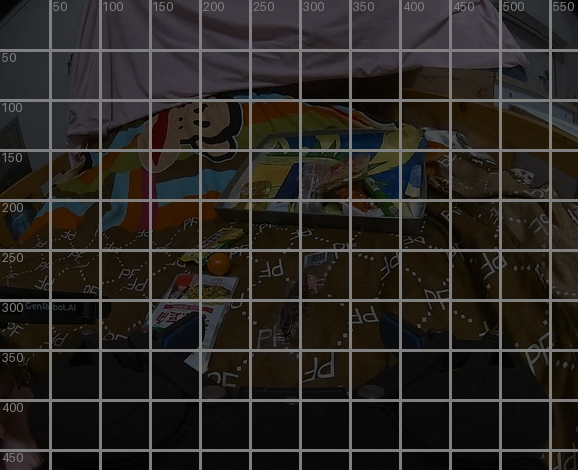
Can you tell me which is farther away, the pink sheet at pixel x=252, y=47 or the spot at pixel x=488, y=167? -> pink sheet at pixel x=252, y=47
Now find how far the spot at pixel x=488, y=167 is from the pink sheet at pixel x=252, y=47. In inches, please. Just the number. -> 26.3
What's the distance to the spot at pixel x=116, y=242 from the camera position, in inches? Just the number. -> 16.4
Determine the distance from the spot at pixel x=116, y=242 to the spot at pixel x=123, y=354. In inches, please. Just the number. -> 17.2
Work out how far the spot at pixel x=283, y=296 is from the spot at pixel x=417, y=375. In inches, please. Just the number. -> 9.8
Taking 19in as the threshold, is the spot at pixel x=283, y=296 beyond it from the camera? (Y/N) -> N
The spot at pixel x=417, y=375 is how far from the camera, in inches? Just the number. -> 2.4
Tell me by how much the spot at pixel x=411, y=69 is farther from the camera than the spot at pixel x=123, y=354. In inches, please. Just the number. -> 19.0
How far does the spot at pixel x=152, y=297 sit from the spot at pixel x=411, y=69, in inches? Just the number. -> 30.5
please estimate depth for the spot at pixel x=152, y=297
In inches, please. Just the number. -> 12.3
